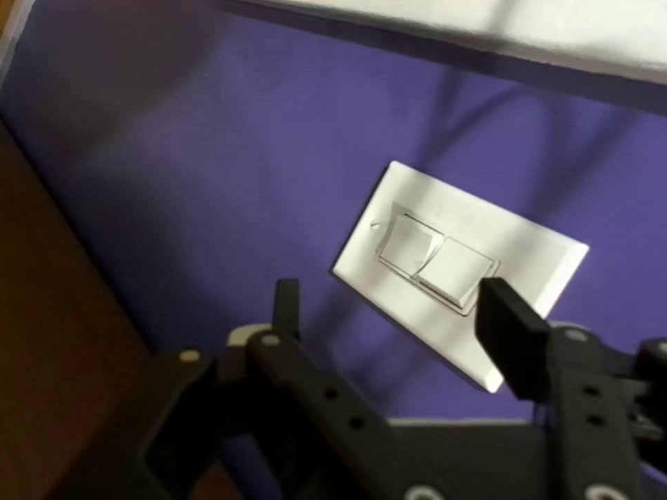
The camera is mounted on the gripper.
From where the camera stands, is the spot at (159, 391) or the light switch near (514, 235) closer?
The spot at (159, 391)
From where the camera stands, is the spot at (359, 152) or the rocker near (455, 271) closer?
The rocker near (455, 271)
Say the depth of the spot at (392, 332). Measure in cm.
About 28.6 cm
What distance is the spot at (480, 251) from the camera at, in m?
About 0.258 m
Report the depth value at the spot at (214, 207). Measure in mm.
About 431 mm
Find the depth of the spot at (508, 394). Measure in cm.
About 24.0 cm
